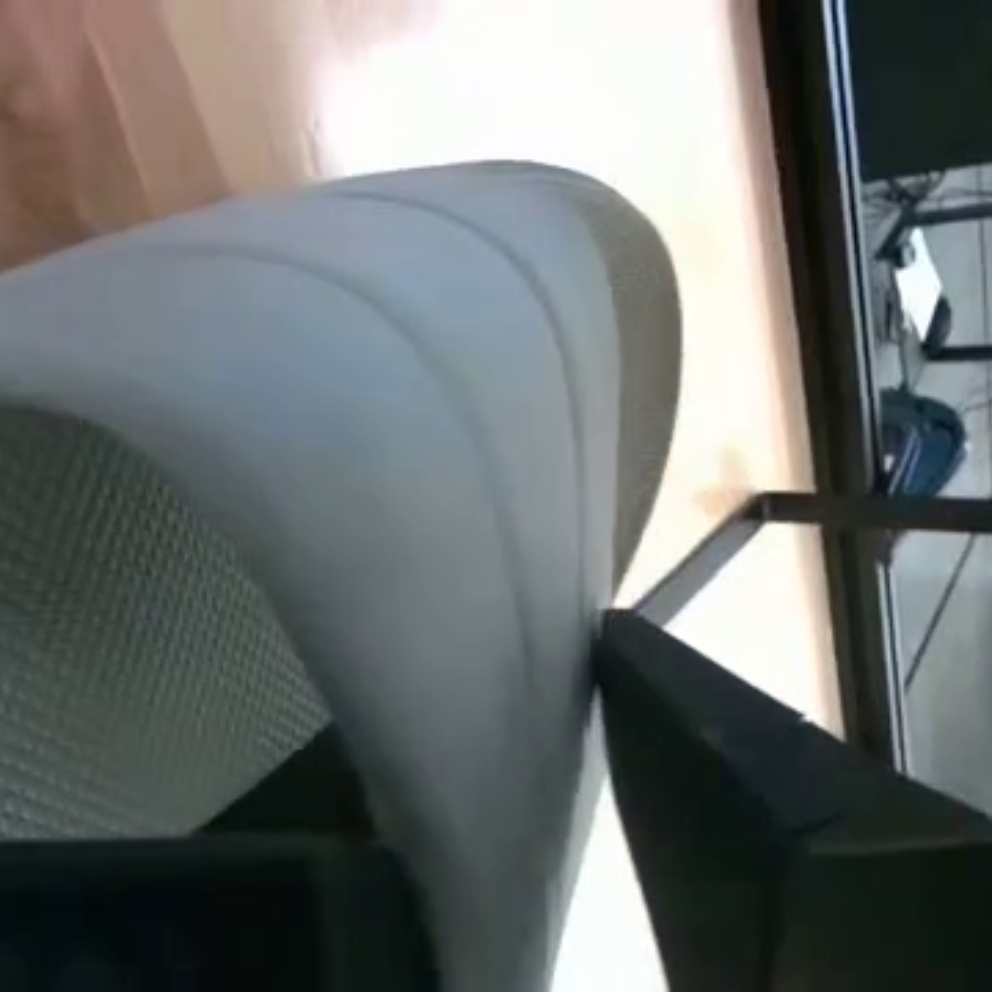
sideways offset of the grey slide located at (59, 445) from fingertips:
5.4 centimetres to the left
